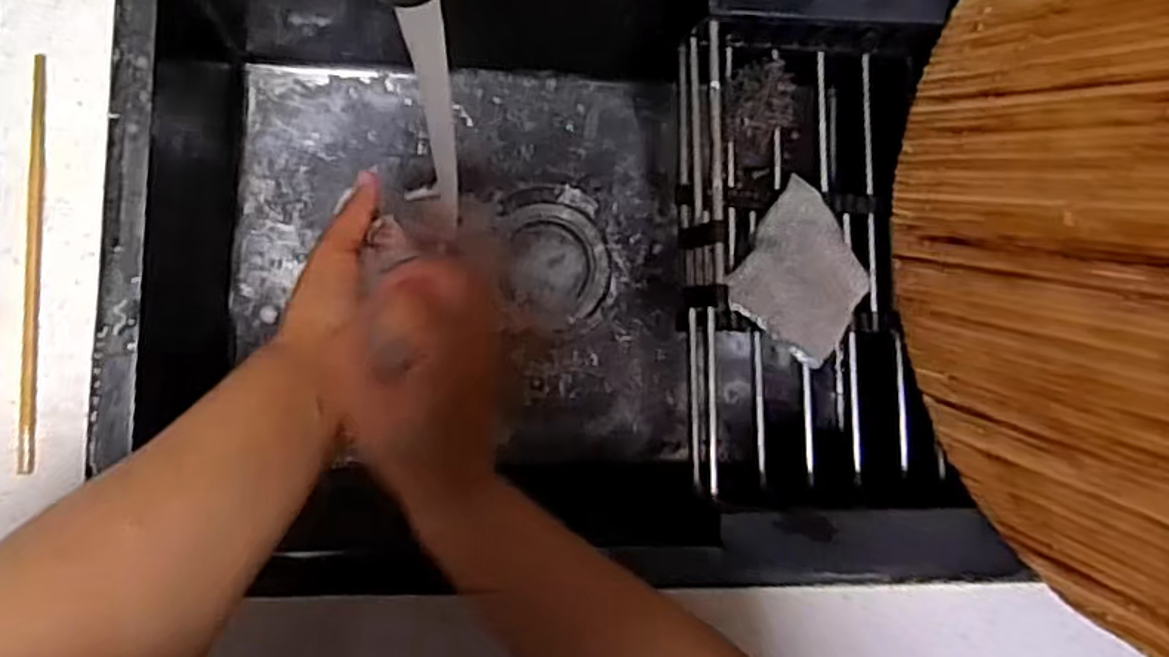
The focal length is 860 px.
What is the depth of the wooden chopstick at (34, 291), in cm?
48.7
